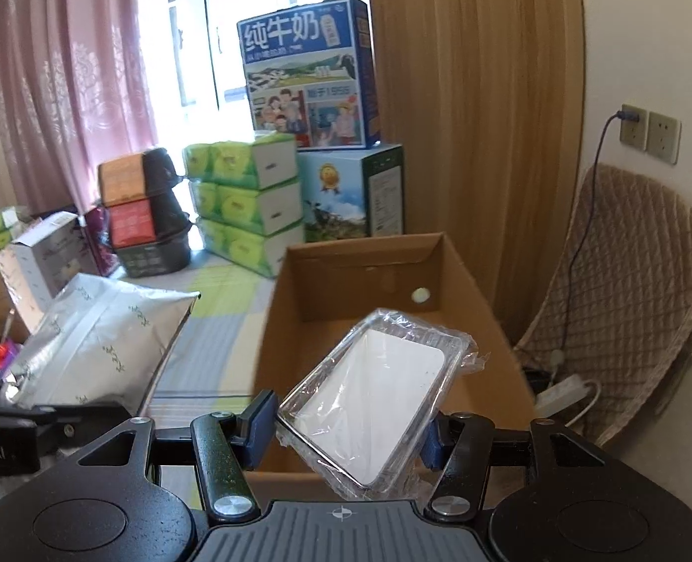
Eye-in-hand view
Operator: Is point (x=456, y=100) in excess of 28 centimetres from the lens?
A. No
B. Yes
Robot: B
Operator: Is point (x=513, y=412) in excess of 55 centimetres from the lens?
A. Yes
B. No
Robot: B
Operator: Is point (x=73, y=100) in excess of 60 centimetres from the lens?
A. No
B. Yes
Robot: B
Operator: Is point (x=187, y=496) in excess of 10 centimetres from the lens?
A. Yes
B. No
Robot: A
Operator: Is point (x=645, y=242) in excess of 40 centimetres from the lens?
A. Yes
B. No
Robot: A
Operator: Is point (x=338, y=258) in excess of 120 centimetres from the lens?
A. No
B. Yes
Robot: A
